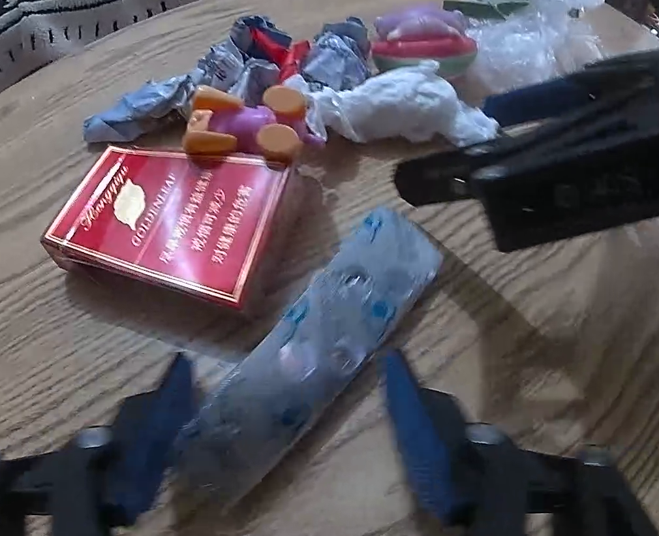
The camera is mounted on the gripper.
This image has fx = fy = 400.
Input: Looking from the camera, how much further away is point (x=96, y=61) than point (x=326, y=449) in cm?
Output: 12.7 cm
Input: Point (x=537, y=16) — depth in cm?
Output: 20.9 cm
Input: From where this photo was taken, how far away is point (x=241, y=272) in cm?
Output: 12.2 cm
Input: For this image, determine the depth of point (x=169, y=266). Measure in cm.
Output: 12.3 cm
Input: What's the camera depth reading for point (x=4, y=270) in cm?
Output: 14.7 cm
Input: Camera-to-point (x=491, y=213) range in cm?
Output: 9.3 cm
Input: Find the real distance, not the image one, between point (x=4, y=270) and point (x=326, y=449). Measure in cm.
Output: 16.7 cm
